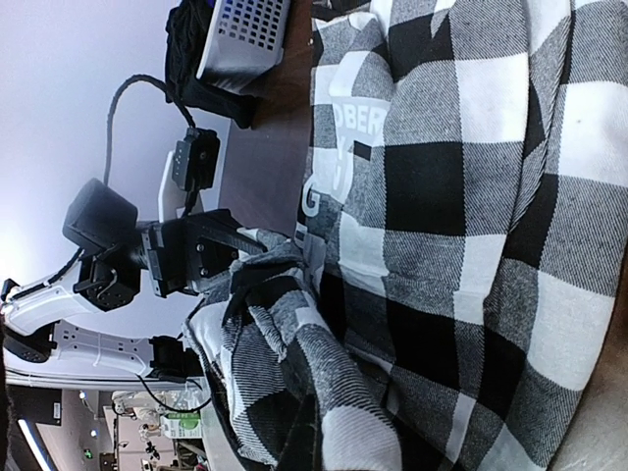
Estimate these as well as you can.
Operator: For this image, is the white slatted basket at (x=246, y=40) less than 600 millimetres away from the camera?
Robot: Yep
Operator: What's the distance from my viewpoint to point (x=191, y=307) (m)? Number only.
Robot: 0.812
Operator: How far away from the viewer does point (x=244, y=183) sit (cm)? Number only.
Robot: 50.5
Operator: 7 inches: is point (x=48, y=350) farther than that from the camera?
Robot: Yep
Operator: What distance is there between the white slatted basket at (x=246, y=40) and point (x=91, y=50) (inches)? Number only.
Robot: 17.7
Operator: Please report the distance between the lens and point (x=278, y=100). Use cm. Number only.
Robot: 39.7
